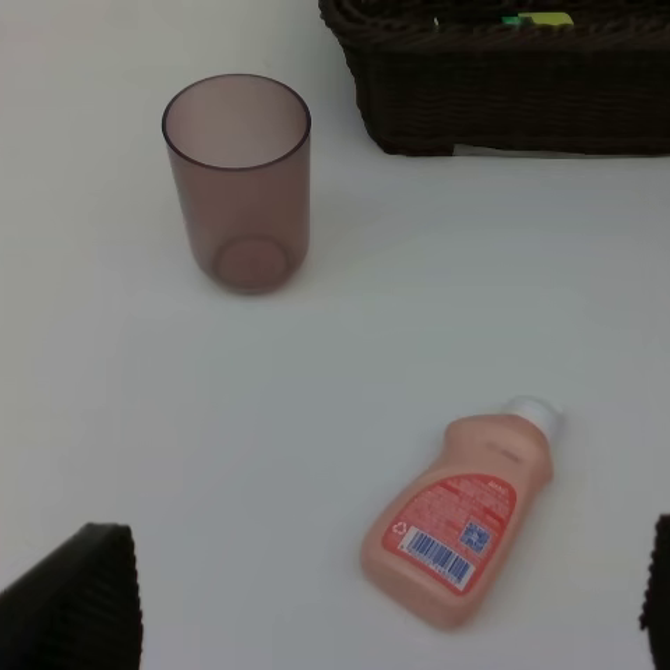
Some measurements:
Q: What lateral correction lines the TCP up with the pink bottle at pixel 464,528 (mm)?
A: 38 mm to the right or so.
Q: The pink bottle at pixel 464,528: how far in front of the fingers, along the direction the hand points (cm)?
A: Still 19.7 cm.
